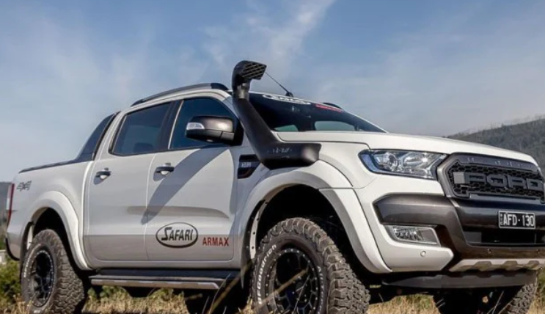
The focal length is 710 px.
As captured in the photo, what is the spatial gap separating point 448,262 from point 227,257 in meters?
1.70

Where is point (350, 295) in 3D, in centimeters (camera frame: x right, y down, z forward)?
(47, 83, 424)

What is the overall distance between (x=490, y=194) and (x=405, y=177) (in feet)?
2.15

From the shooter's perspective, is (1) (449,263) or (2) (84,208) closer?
(1) (449,263)

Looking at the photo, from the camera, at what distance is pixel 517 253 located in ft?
15.0

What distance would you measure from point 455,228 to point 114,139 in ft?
12.2

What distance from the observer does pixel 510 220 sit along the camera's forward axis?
4.53 m

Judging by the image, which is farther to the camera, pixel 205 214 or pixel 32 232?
pixel 32 232

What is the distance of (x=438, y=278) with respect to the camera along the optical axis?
432 centimetres

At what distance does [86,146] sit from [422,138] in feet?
12.6

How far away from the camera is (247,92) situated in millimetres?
5501

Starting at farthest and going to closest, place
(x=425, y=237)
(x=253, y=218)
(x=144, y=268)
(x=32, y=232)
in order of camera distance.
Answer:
(x=32, y=232), (x=144, y=268), (x=253, y=218), (x=425, y=237)

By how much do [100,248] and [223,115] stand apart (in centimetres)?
179

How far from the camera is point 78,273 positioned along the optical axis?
6.76 metres

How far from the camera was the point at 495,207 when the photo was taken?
446 centimetres

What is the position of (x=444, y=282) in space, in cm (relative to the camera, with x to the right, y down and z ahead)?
(105, 77, 431)

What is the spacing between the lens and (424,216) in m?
4.21

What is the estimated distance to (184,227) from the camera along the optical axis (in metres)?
5.54

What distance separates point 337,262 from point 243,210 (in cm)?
99

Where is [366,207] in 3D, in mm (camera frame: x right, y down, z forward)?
(565, 307, 4257)

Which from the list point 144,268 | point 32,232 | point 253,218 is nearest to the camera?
point 253,218

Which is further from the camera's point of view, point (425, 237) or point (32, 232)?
point (32, 232)

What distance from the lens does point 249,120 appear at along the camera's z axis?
522cm
